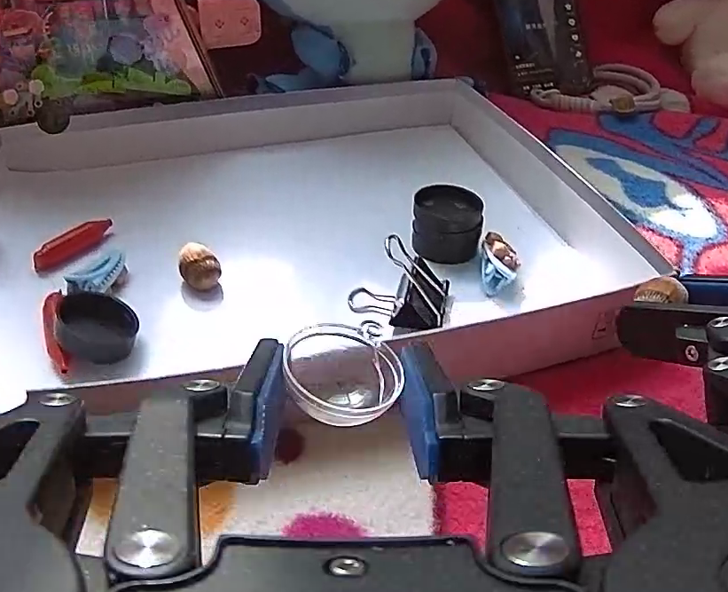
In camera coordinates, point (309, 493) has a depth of 21.1 cm.
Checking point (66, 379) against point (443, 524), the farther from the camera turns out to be point (66, 379).
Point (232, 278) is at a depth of 29.5 cm.
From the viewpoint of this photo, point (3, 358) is 23.9 cm away.
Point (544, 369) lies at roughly 26.0 cm from the camera.
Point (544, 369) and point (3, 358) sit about 21.8 cm from each other.
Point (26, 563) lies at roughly 5.7 cm from the camera.
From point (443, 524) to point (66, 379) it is 14.7 cm.
